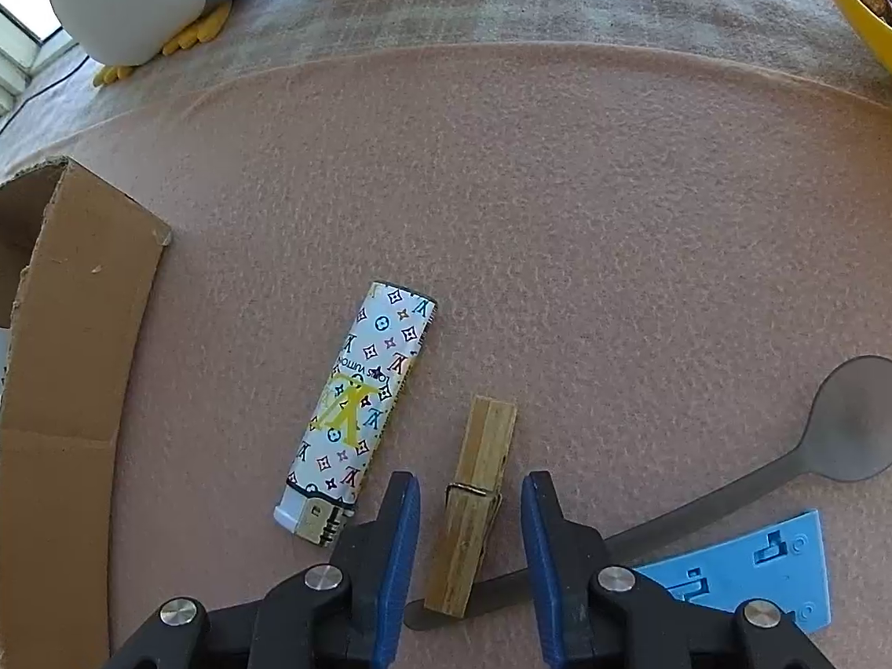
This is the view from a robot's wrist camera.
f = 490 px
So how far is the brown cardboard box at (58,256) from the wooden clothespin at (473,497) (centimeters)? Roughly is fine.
About 17 centimeters apart.
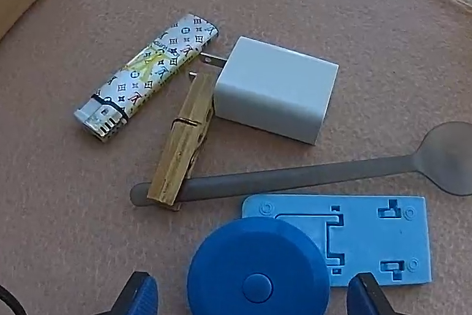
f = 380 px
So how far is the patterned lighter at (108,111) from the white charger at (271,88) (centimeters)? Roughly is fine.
About 7 centimeters apart.
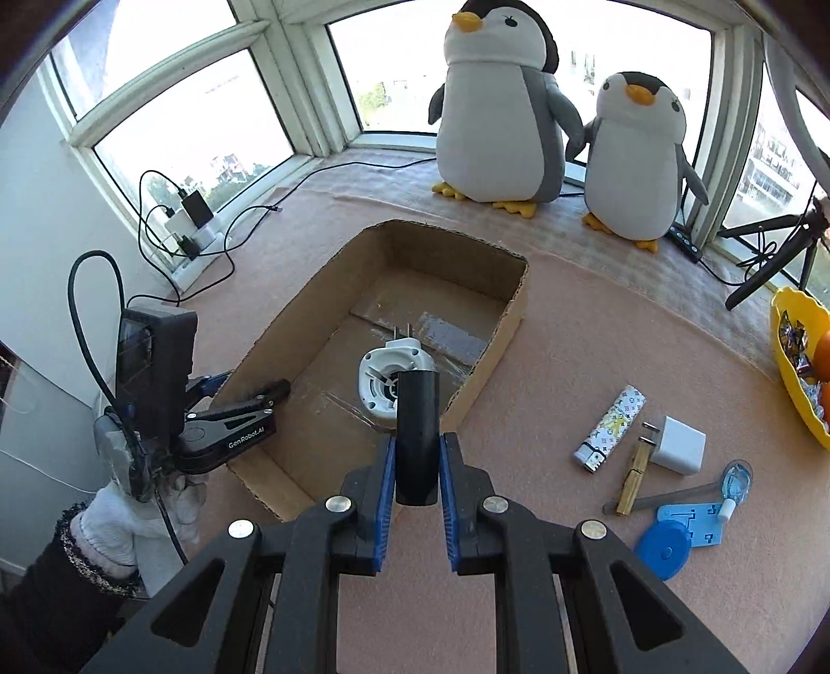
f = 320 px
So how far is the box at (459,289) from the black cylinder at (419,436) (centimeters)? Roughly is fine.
About 22 centimeters apart.
